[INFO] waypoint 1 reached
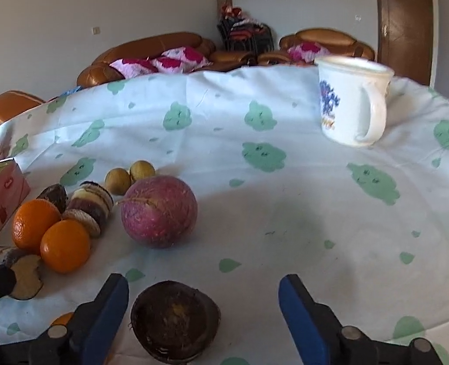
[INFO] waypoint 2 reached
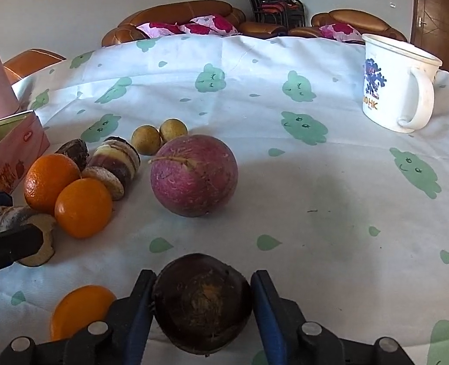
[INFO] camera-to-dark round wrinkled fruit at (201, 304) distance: 0.093 m.
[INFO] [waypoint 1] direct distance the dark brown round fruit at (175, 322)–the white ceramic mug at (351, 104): 0.273 m.
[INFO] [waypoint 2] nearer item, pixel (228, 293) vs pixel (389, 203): Pixel (228, 293).
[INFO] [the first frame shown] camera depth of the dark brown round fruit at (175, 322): 0.108 m.
